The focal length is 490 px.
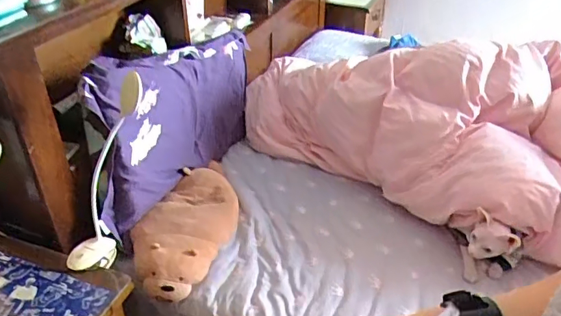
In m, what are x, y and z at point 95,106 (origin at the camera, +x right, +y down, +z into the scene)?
(-0.387, -0.107, 1.028)

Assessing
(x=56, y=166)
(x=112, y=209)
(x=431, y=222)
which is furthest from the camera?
(x=431, y=222)

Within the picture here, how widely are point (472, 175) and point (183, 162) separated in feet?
2.39

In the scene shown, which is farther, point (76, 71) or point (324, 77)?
point (324, 77)

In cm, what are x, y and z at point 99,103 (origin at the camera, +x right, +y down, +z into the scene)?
(-38.0, -11.4, 102.9)

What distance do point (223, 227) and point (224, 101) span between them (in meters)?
0.41

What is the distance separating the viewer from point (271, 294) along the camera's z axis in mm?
1111

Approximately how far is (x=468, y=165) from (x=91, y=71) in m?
0.90

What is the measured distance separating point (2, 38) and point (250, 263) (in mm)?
694

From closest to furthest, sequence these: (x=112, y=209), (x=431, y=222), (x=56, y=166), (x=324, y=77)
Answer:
(x=56, y=166), (x=112, y=209), (x=431, y=222), (x=324, y=77)

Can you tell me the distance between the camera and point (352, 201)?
134.7 centimetres

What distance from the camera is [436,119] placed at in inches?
49.57

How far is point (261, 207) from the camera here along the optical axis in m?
1.32

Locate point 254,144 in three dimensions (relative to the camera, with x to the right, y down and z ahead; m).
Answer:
(-0.079, -0.041, 1.519)

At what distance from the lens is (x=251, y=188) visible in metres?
1.39

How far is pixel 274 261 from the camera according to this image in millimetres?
1176

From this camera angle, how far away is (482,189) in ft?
3.75

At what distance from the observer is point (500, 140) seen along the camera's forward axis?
123.1cm

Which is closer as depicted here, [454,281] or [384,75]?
[454,281]

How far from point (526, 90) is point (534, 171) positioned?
0.926ft

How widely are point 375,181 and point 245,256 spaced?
0.41 metres

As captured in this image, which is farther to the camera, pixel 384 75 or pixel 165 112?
pixel 384 75

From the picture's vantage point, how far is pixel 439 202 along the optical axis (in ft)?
4.10
